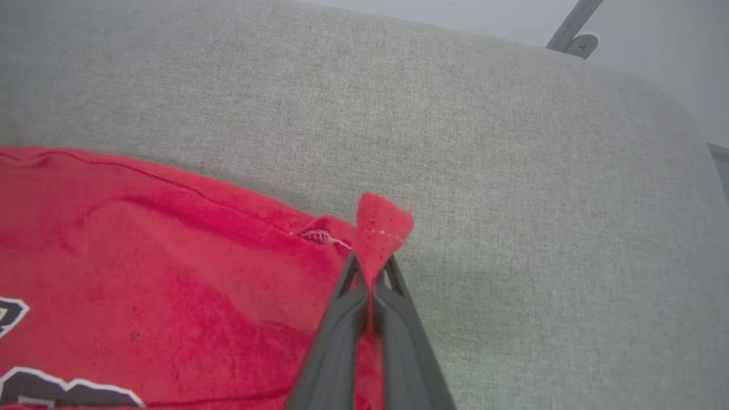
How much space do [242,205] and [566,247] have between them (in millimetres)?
208

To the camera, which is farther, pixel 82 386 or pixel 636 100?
pixel 636 100

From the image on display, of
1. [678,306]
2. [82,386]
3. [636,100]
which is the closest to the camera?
[82,386]

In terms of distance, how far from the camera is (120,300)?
0.468ft

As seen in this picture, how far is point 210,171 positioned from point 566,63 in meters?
0.313

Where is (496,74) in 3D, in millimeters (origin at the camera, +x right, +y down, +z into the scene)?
(111, -108, 234)

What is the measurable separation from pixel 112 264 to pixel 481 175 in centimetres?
22.8

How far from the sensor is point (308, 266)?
15.4 centimetres

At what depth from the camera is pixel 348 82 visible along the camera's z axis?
212 millimetres

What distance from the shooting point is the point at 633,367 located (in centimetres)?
16.8

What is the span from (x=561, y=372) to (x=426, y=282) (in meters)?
0.096

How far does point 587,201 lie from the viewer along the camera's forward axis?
0.202 meters

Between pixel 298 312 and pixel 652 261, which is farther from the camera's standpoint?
pixel 652 261

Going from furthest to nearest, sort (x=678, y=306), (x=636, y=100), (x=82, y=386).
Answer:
(x=636, y=100)
(x=678, y=306)
(x=82, y=386)

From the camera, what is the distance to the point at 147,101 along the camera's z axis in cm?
18.9

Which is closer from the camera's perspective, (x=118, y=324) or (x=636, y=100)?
(x=118, y=324)

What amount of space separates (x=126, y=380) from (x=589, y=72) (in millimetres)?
409

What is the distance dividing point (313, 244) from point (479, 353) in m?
0.113

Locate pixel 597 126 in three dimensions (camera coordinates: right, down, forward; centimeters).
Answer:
(19.4, -6.4, 23.0)

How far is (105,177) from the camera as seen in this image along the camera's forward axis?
15.7 centimetres

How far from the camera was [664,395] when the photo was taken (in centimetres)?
16.5

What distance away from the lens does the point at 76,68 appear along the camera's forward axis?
0.648 feet

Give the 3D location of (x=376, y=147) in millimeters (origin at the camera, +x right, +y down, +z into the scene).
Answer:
(8, -38, 194)
